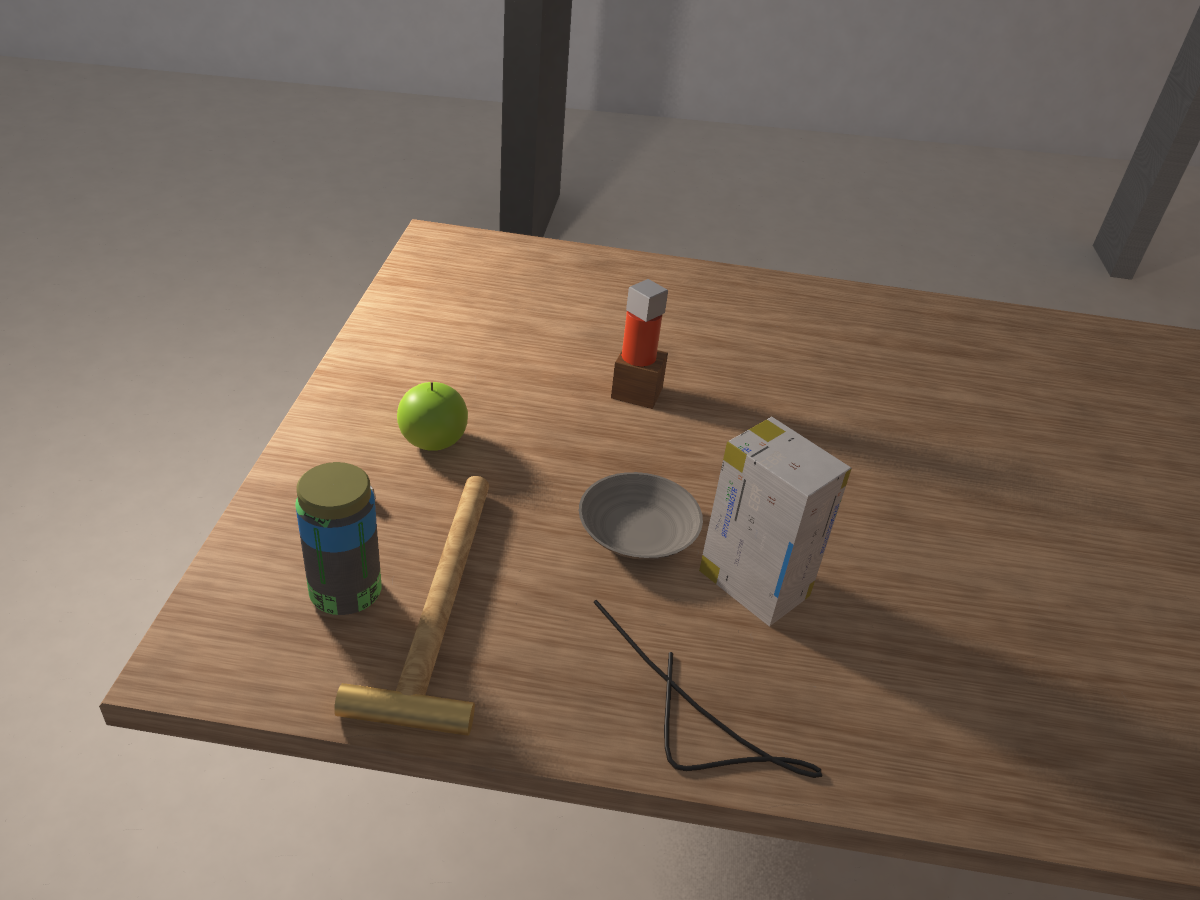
The camera is separated from point (642,364) by 114.3 cm.
The depth of the bowl seen at (640,515) is 102.1 cm.
The front-to-back separation from the box seen at (772,518) back to the block seen at (647,300) is 22.7 cm.
